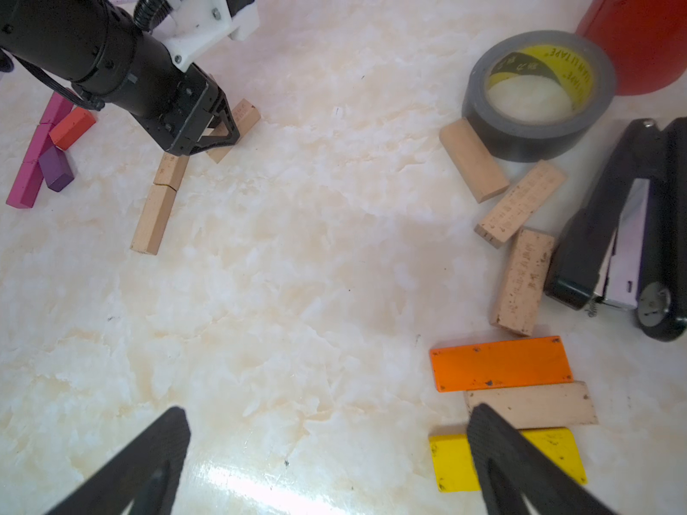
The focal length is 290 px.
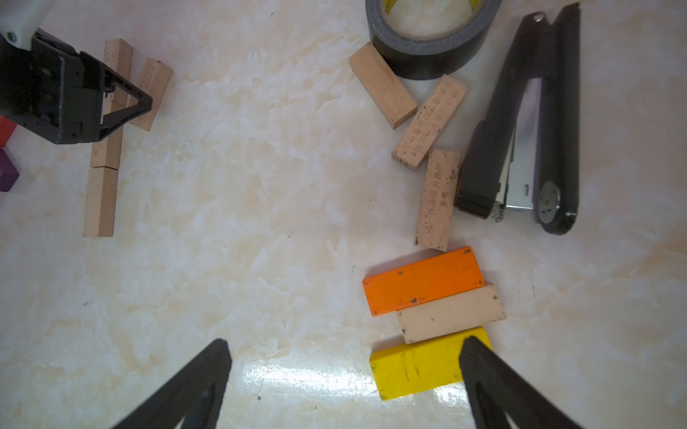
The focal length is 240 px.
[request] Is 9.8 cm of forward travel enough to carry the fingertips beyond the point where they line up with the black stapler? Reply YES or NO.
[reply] NO
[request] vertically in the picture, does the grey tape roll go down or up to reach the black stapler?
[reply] down
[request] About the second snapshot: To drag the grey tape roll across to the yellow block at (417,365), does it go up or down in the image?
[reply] down
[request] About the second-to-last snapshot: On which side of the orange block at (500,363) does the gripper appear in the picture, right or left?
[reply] left
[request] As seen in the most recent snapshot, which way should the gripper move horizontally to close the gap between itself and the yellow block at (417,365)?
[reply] right
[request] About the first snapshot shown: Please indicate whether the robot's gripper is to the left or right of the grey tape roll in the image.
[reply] left
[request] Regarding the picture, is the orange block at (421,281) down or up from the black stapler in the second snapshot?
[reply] down
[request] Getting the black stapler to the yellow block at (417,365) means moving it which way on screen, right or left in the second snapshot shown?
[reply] left
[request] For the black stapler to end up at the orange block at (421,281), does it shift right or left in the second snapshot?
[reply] left
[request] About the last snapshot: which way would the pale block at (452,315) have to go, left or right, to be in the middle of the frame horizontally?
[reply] left
